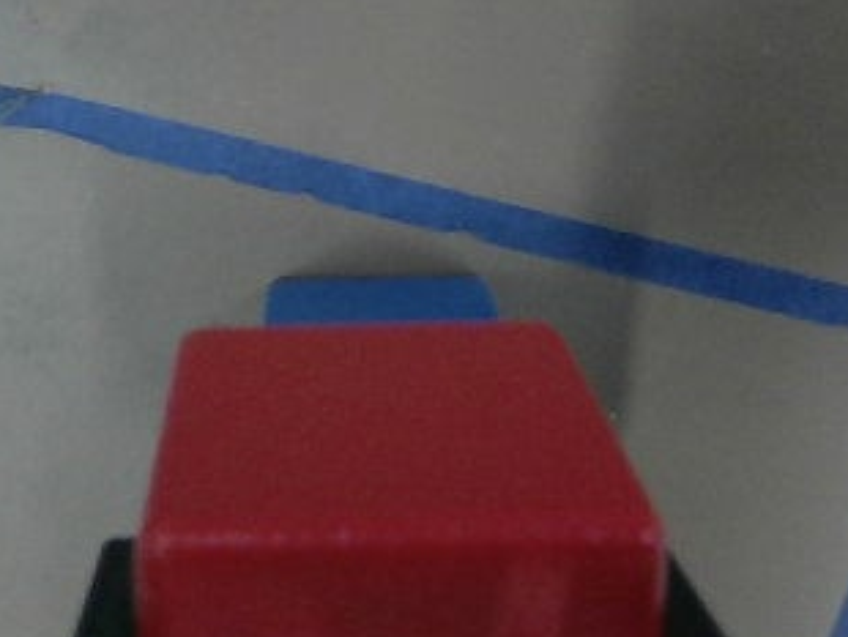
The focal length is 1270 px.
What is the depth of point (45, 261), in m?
0.283
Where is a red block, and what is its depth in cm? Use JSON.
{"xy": [403, 567], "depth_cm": 12.8}
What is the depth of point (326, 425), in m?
0.146
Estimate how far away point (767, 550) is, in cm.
29.5
